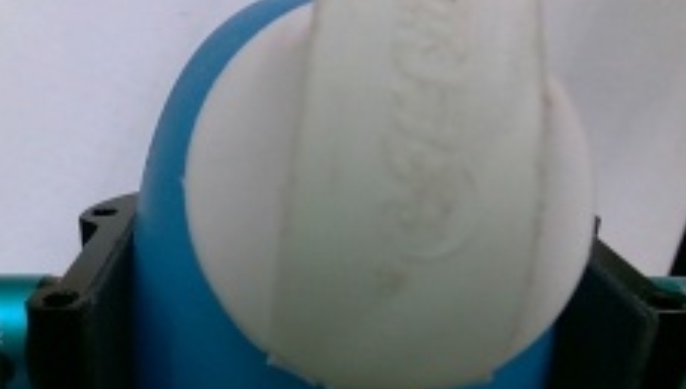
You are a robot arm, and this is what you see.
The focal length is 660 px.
Of the spot at pixel (x=578, y=41) and the cap at (x=405, y=168), which lies nearer to the camera?
cap at (x=405, y=168)
The spot at pixel (x=159, y=80) or the spot at pixel (x=356, y=375), which one's closer?
spot at pixel (x=356, y=375)
Farther one, the spot at pixel (x=572, y=308) or the spot at pixel (x=302, y=296)?
spot at pixel (x=572, y=308)
what is distance of the spot at pixel (x=350, y=16) to the camera
(Unit: millimetres) Just the number.
62
What's the depth to the spot at pixel (x=210, y=120) (millimetres)? Just the number.
72
